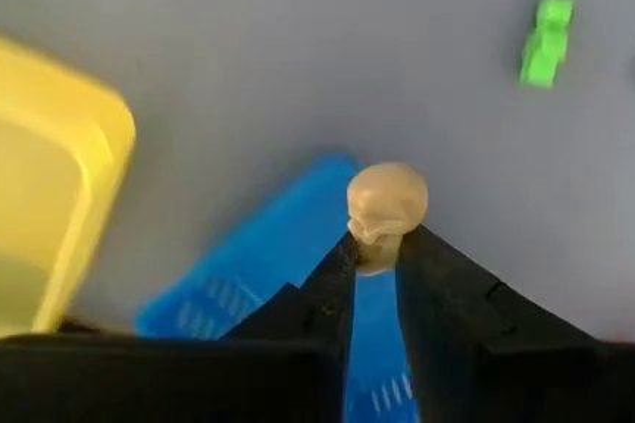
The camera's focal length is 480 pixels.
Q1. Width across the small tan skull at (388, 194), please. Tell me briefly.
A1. Best guess: 1.5 cm.

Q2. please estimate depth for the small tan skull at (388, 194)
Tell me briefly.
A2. 9.7 cm or so.

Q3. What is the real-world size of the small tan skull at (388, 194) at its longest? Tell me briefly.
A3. Approximately 2.3 cm.

